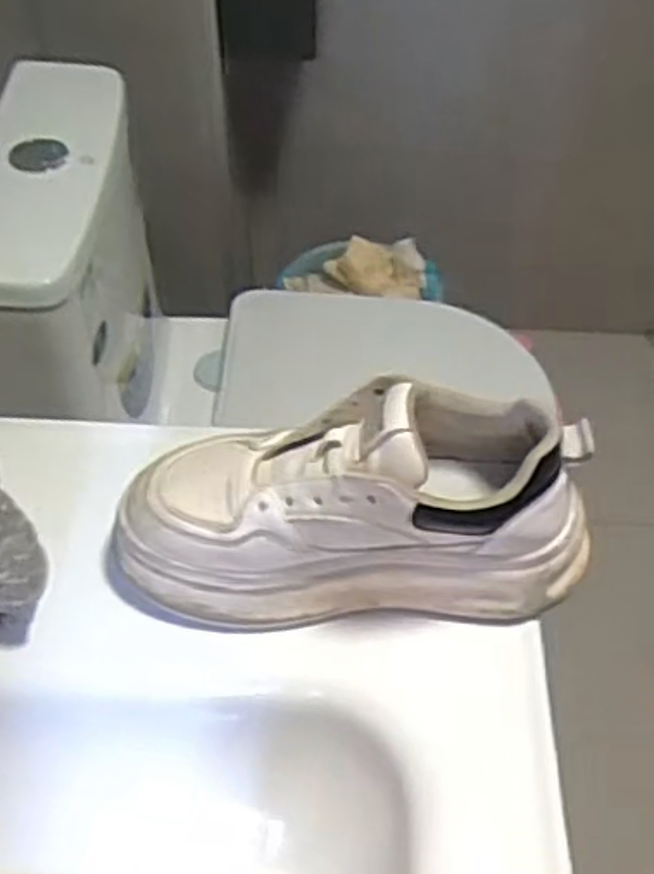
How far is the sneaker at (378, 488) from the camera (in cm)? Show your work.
Opposite edges: (112, 525), (585, 506)
True span across the view ≈ 25.3 cm
Span in pixels = √((585 − 112)² + (525 − 506)²) = 473 px
Focal length ≈ 960 px
Distance = focal length × true span ÷ span in pixels = 960 × 25.3 ÷ 473 = 51.3 cm
